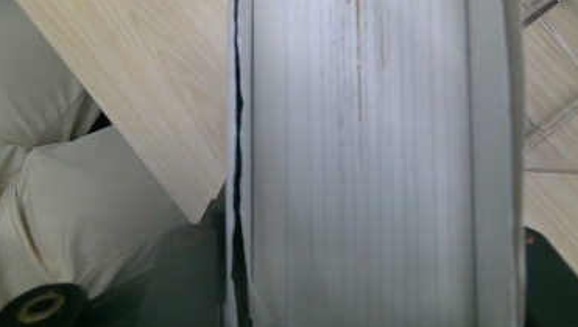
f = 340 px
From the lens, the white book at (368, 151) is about 6.2 centimeters away.
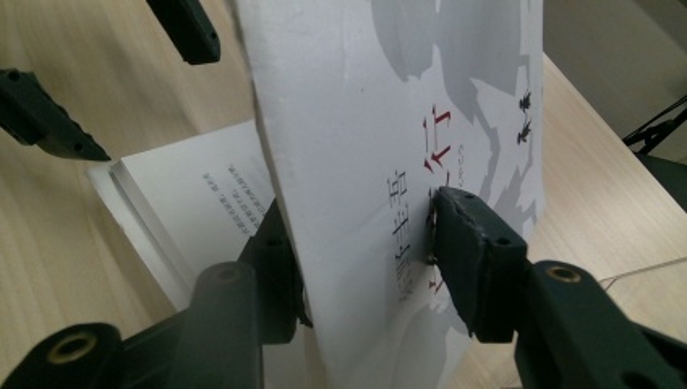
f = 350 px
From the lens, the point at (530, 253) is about 25.9 centimeters away.
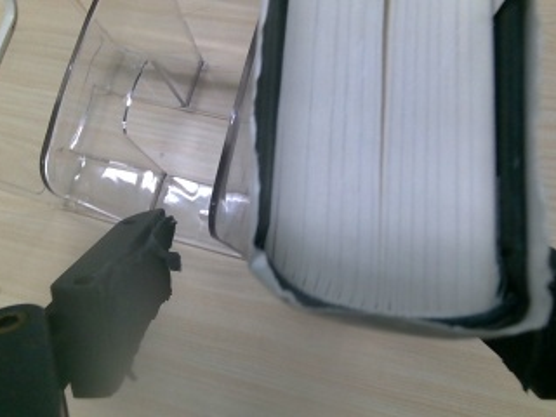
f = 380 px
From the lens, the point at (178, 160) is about 29.0 centimeters away.
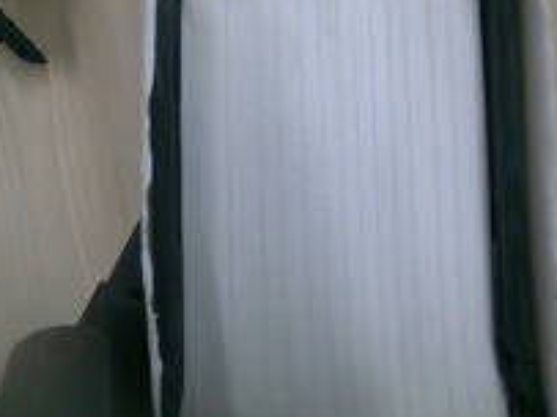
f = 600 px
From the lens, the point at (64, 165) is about 27.3 centimeters away.
